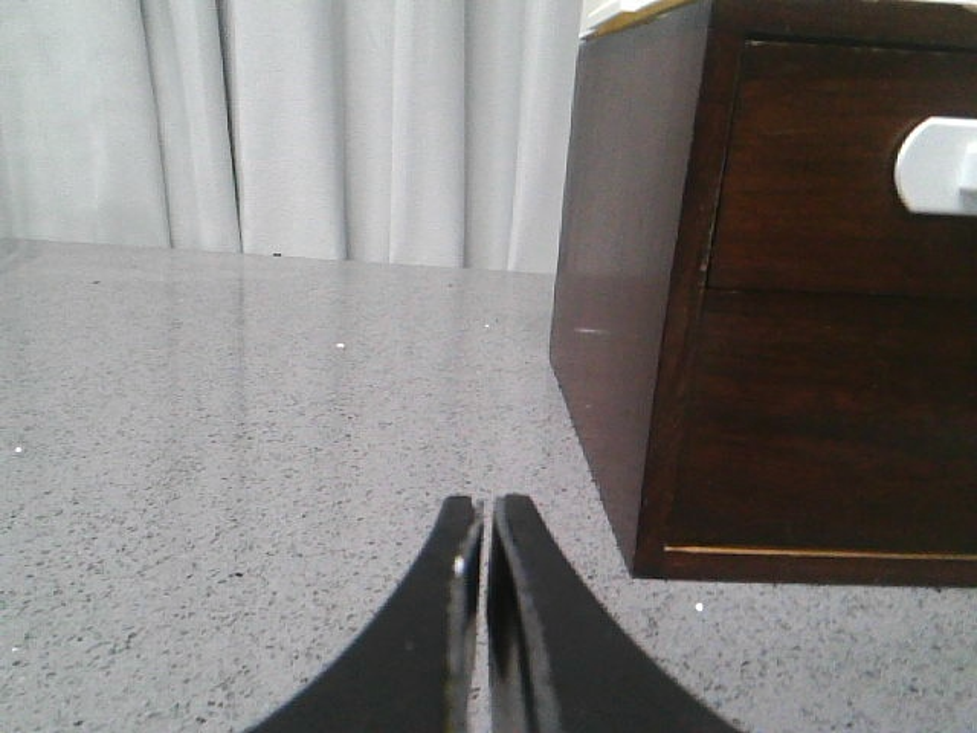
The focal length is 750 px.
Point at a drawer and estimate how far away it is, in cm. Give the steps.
Position in the image: (812, 217)
Endpoints: (842, 291), (851, 47)
Size in the image = sqrt((851 - 842)^2 + (291 - 47)^2) = 244 px
Real size: about 7.9 cm
Depth = focal length * real size / size in the image = 750 * 7.9 / 244 = 24.3 cm
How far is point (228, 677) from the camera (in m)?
0.236
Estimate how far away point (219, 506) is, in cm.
32.7
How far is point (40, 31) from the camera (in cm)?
70.2
